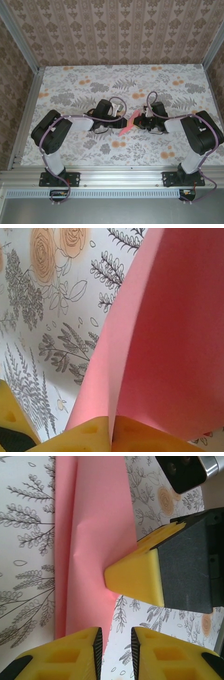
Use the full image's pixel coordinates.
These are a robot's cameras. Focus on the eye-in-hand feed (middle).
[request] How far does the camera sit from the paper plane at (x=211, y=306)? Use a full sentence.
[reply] The estimated depth of the paper plane at (x=211, y=306) from the camera is 72 millimeters.
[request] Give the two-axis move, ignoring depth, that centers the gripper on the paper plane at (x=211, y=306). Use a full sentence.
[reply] Getting the TCP in line with the paper plane at (x=211, y=306) takes 28 millimeters to the right and 48 millimeters up.
